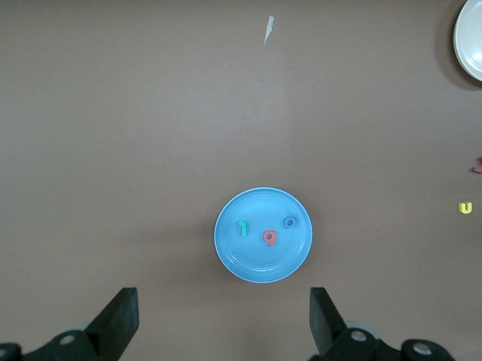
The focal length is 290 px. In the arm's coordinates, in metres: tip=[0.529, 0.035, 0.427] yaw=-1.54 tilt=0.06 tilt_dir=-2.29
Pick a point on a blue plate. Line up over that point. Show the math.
Blue plate: at (263, 231)
Going straight down, the gripper lands at: (228, 186)
Gap right in the image: about 0.071 m
Gap up in the image: about -0.094 m
Image right, in the arm's axes = (cos(yaw), sin(yaw)) = (cos(-1.54), sin(-1.54)) = (0.031, -1.000)
Image up, in the arm's axes = (-sin(yaw), cos(yaw)) = (1.000, 0.031)
Move = gap right * image right + gap up * image up = 0.071 * (0.031, -1.000) + (-0.094) * (1.000, 0.031) = (-0.092, -0.074) m
Target = tip + move = (0.529, 0.035) + (-0.092, -0.074) = (0.437, -0.039) m
Length of the move = sqrt((-0.092)^2 + (-0.074)^2) = 0.118 m
Lined up already (within 0.02 m)? 0.118 >= 0.02, so no
